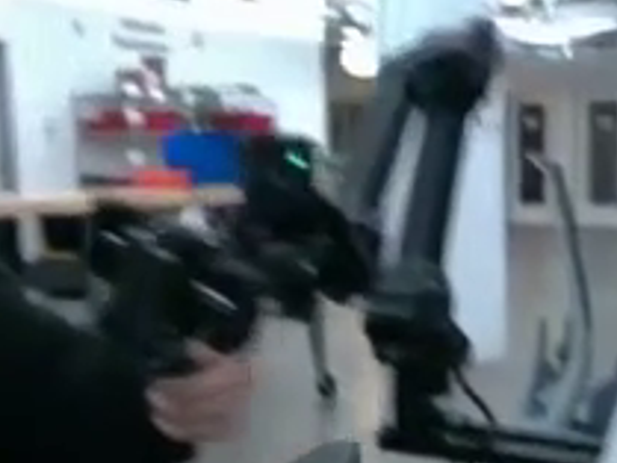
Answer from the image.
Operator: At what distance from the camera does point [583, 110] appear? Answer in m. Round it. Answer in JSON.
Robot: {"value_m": 4.55}
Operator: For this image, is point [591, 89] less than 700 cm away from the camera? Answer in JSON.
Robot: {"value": true}
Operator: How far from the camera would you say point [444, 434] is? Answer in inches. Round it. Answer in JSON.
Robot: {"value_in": 35}
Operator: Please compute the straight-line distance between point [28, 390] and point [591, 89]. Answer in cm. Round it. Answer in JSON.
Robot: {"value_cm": 413}
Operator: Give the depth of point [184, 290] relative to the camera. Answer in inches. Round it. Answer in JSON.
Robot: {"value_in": 24}
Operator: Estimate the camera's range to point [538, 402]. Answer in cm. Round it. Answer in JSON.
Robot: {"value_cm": 209}
